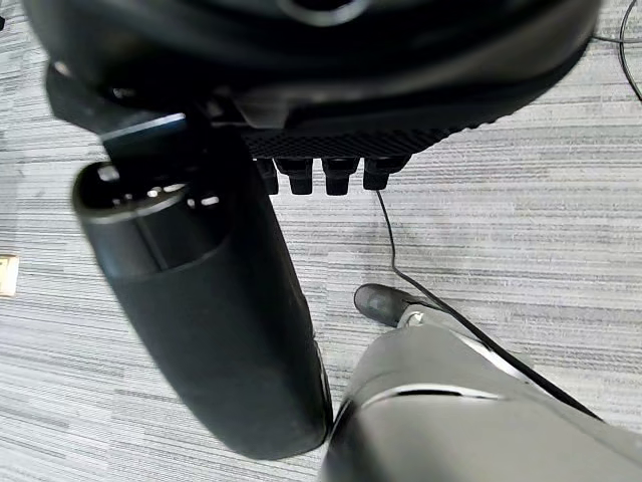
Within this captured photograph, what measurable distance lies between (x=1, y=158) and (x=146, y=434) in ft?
3.160

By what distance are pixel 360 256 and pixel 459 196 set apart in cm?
22.5

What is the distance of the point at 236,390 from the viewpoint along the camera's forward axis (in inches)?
2.97

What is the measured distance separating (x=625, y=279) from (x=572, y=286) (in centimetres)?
8.7

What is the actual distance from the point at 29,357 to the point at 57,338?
0.361ft

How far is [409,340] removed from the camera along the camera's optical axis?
0.169 metres

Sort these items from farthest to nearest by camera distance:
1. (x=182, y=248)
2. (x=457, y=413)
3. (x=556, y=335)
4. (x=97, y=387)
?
(x=97, y=387) → (x=556, y=335) → (x=457, y=413) → (x=182, y=248)

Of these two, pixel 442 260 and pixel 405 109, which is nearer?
pixel 405 109

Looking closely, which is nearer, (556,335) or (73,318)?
(556,335)

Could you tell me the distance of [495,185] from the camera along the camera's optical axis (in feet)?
1.910

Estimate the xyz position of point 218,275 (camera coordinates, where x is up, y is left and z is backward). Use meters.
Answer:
(-0.005, 0.021, -0.063)

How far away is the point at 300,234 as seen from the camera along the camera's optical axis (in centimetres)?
65.6

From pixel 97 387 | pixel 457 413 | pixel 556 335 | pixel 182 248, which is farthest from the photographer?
pixel 97 387

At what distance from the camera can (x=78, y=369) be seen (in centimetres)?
74.6

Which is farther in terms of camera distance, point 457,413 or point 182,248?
point 457,413

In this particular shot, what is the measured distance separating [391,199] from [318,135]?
573 mm

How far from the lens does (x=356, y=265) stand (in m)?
0.617

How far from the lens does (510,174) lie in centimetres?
57.9

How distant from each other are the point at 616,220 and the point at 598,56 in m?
0.318

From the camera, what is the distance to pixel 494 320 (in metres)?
0.562

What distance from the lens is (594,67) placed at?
569mm

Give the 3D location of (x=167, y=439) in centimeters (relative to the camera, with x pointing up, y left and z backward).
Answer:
(-42.1, 34.3, -67.5)

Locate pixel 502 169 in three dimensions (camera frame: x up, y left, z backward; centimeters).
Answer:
(15.6, -34.8, -58.3)
